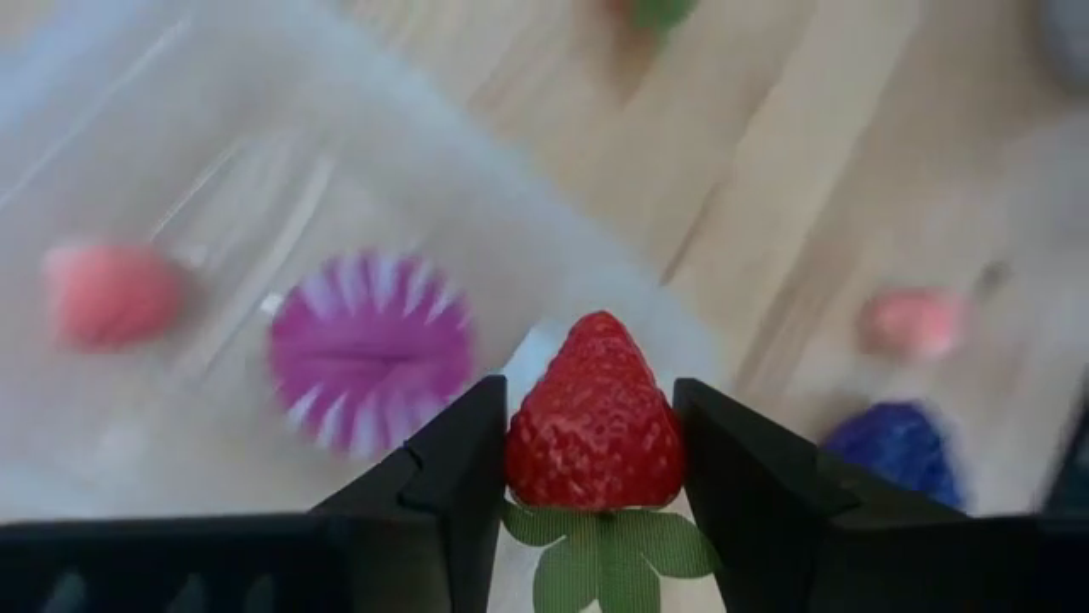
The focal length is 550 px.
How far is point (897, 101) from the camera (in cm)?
24.4
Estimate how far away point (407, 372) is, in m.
0.14
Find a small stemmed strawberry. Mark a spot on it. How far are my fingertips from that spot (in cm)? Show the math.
Where the fingertips would meet: at (600, 408), depth ≈ 11.0 cm
Small stemmed strawberry: at (596, 443), depth ≈ 8.5 cm
Forward = object depth − fingertip depth = 8.5 − 11.0 = -2.5 cm
Right of the fingertips ≈ -0.3 cm
Down from the fingertips ≈ 0.1 cm
Straight-line distance = √(forward² + right² + down²) = √((-2.5)² + (-0.3)² + 0.1²) = 2.5 cm
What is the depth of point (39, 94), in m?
0.15
